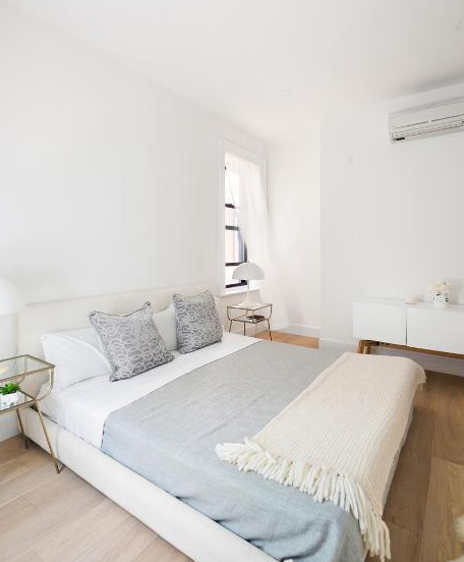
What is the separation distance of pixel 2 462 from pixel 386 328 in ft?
10.4

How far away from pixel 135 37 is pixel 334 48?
1.56 m

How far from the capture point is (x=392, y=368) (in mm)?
2343

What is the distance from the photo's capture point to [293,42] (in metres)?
2.43

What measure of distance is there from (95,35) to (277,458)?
2988 millimetres

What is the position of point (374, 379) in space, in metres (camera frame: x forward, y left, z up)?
(2.17, -0.89, -0.60)

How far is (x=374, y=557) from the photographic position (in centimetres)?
156

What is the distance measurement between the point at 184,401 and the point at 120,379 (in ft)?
1.86

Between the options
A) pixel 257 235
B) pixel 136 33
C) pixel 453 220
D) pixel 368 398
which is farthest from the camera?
pixel 257 235

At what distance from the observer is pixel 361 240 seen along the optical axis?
3.83m

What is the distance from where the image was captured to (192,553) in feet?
4.75

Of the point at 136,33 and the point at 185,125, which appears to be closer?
the point at 136,33

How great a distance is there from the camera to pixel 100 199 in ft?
9.02

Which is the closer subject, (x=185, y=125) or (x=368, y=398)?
(x=368, y=398)

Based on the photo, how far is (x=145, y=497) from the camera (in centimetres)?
160

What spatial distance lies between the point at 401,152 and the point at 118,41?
9.60ft

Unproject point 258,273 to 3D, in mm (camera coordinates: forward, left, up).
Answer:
(4117, -331, 118)

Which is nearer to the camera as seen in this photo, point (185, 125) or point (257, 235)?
point (185, 125)

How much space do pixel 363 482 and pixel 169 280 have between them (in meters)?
2.58

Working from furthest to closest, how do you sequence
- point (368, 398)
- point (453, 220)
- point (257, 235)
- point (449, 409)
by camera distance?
point (257, 235) > point (453, 220) > point (449, 409) > point (368, 398)

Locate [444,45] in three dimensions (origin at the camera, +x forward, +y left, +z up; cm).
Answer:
(248, -169, 188)

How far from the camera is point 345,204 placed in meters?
3.89

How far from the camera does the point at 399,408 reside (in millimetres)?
1830
